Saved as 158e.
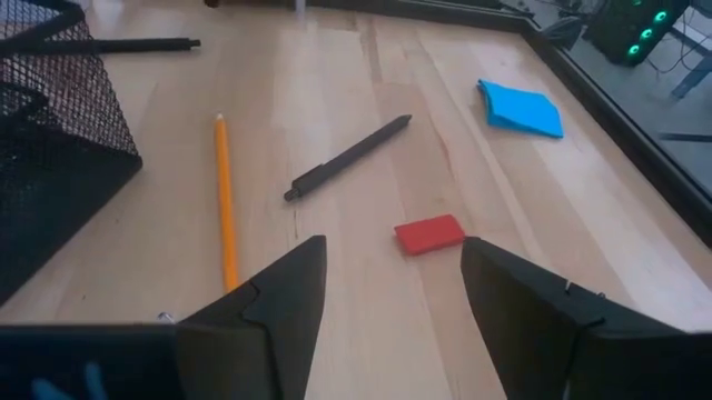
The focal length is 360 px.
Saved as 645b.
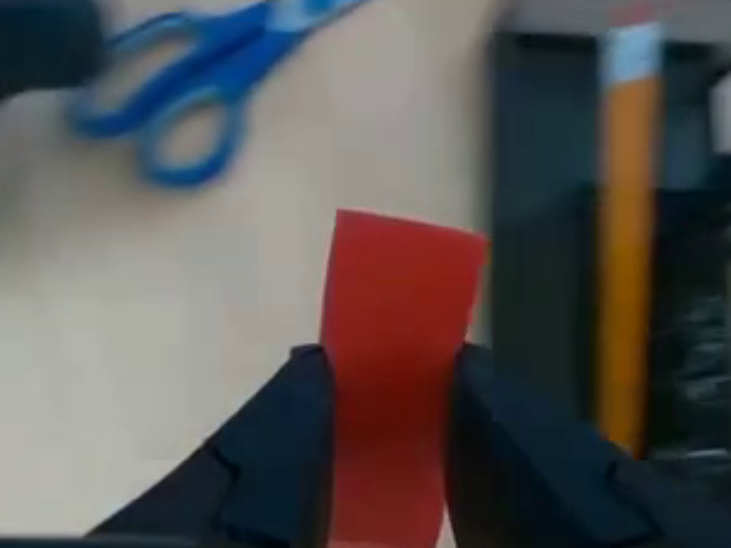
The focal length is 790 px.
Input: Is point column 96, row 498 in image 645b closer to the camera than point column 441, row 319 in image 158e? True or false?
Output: False
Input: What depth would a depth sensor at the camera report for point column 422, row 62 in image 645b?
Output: About 35.2 cm
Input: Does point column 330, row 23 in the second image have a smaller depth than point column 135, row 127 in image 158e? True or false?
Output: False
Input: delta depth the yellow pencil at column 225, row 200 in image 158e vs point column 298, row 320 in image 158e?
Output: About 14.0 cm
